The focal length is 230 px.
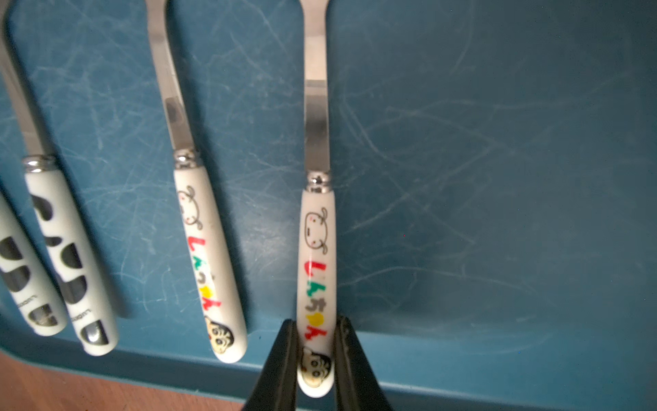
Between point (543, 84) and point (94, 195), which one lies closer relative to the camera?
point (543, 84)

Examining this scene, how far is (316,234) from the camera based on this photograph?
7.6 cm

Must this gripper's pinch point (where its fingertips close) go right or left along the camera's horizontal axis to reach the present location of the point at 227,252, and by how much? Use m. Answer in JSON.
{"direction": "left", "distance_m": 0.038}

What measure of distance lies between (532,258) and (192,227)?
0.121 m

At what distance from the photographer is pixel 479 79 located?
0.066 m

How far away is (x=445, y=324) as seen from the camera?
9.3 centimetres

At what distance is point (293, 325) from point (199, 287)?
0.133 ft

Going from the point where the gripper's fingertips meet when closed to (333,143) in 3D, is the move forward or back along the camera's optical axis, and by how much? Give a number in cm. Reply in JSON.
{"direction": "back", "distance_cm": 1.9}

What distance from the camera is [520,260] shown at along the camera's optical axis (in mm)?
81

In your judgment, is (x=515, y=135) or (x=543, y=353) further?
(x=543, y=353)

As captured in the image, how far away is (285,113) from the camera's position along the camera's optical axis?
7.5cm

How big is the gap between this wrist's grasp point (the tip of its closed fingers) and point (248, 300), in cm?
3.4

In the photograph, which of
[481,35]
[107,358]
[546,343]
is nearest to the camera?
[481,35]

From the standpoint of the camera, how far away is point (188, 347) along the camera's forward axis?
4.55 inches

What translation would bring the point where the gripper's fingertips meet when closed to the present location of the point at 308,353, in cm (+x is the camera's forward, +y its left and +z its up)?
(-1.4, 0.4, 0.1)

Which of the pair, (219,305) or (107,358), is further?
(107,358)

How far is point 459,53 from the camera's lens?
65 mm

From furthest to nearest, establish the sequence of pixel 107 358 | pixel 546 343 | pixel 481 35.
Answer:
1. pixel 107 358
2. pixel 546 343
3. pixel 481 35

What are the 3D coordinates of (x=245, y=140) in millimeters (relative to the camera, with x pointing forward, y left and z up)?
(79, 26, 20)

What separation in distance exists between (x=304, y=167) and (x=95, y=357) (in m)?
0.161

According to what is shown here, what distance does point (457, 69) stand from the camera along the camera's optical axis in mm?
66

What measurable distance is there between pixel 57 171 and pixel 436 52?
14.2 centimetres

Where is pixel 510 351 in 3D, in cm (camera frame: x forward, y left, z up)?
(9.3, -7.7, -5.6)

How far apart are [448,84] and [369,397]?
0.278 feet

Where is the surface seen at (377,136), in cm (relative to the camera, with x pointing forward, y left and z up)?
(7.4, -1.8, 2.0)

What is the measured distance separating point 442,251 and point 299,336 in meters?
0.059

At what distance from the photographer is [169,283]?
10.3 centimetres
